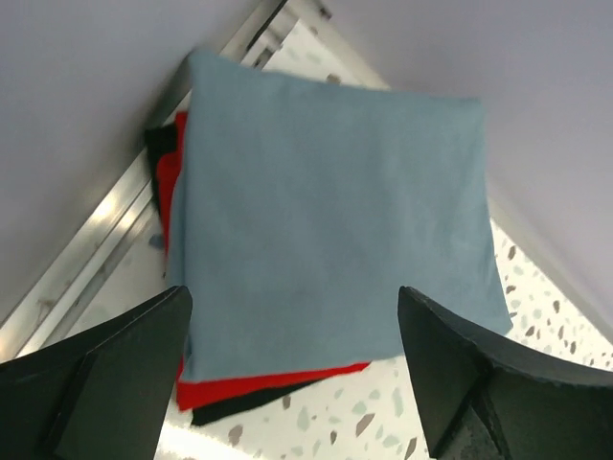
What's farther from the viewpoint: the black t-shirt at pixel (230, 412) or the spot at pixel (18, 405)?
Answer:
black t-shirt at pixel (230, 412)
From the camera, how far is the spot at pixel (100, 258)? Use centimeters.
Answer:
26.6
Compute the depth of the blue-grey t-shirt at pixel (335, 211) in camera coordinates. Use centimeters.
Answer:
28.8
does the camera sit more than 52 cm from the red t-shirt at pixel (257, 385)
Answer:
no
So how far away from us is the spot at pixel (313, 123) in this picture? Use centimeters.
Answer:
28.5
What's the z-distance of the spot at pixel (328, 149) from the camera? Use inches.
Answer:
11.4
